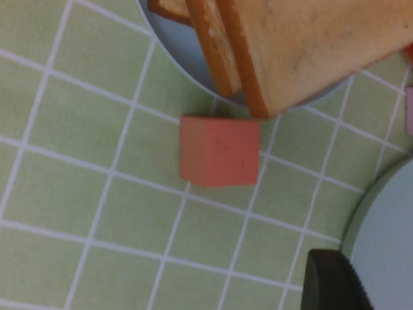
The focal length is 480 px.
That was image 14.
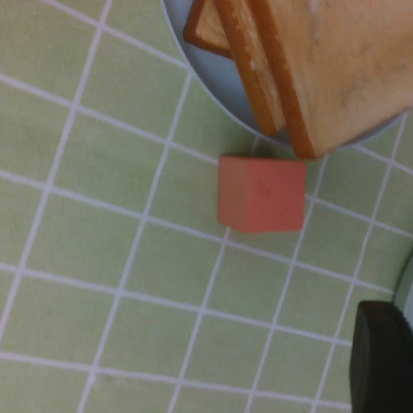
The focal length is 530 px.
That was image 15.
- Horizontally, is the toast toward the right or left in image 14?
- right
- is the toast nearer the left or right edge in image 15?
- right
